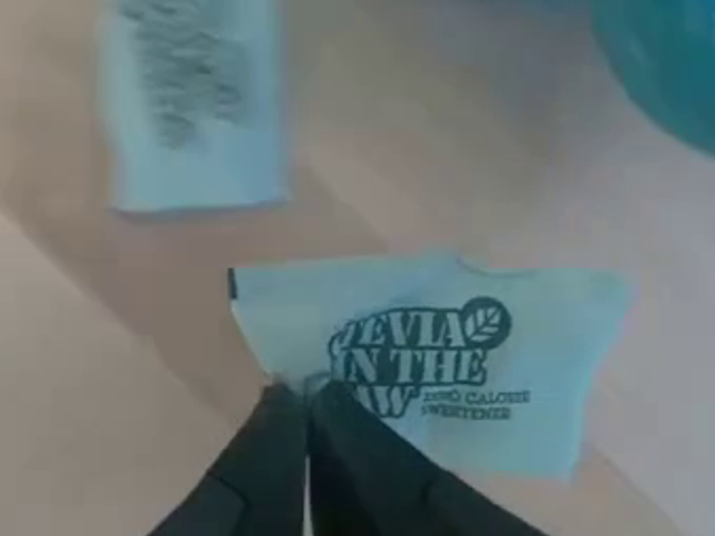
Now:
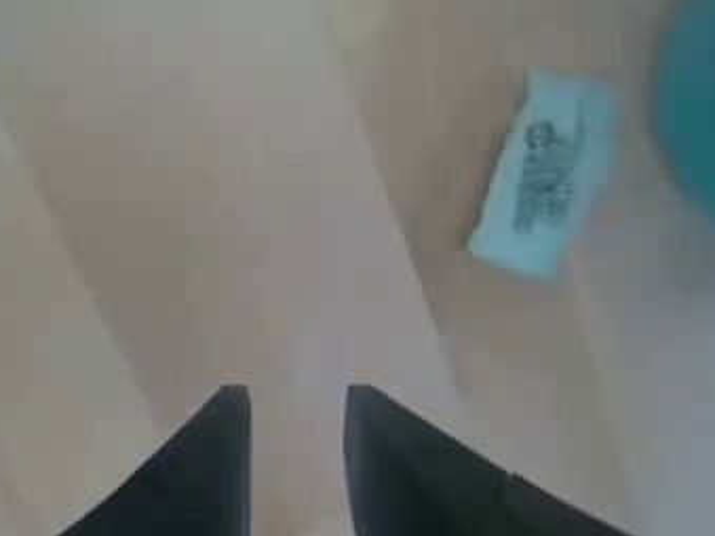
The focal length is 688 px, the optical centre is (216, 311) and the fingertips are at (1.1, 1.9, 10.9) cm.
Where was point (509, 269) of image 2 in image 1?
[206, 210]
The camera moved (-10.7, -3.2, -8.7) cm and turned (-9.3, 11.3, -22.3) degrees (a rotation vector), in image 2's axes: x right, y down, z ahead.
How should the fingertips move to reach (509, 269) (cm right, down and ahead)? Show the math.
Match in image 1: (206, 210)
Lens distortion: small
Corrected for the turn = (206, 210) rotated by (9.3, -11.3, 22.3) degrees = (133, 69)
Parallax in x = 133 - 509 = -376 px
Pixels from centre = 133 - 216 = -83 px
Depth = (focal length * move right - pixels from centre * move ahead) / parallax = (688 * (-10.7) - (-83) * (-8.7)) / (-376) = (-7361.6 - 722.1) / (-376) = -8083.7 / (-376) = 21.5 cm
Right of the camera = (x - centre x) * depth / focal length = (509 - 216) * 21.5 / 688 = 9.2 cm
Down from the camera = (y - centre y) * depth / focal length = (269 - 311) * 21.5 / 688 = -1.3 cm
Offset = (right, down, depth) - fingertips = (9.2, -1.3, 21.5) - (1.1, 1.9, 10.9) = (8.1, -3.2, 10.6) cm
Between the fingers? no
